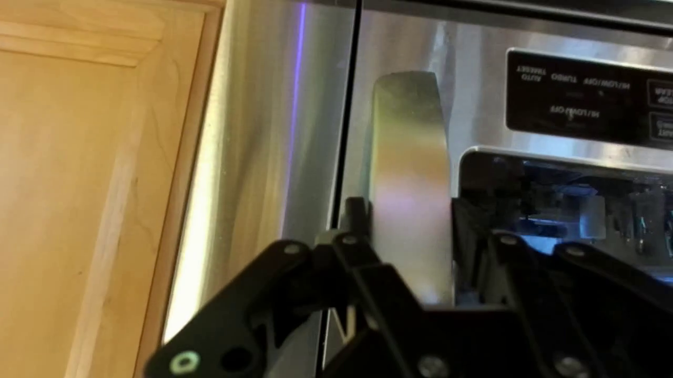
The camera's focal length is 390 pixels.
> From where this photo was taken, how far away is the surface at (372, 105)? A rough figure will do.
About 20 centimetres
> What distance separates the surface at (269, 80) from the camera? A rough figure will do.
About 21 centimetres
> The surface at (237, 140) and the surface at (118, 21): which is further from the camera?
The surface at (118, 21)
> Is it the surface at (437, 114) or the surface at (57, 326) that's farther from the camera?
The surface at (57, 326)
